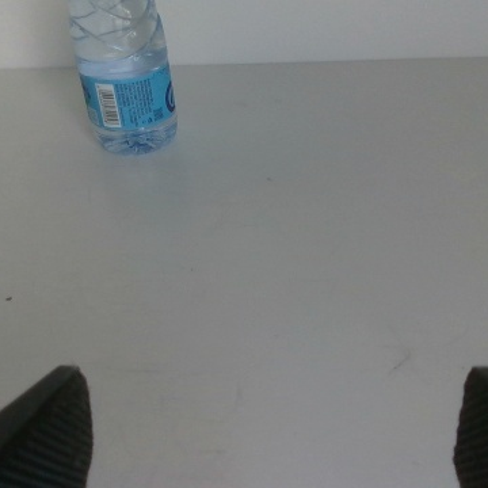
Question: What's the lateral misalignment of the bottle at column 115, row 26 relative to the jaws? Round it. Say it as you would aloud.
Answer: nine centimetres to the left

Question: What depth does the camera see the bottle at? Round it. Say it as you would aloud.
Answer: forty-one centimetres

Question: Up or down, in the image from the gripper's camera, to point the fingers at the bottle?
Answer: up

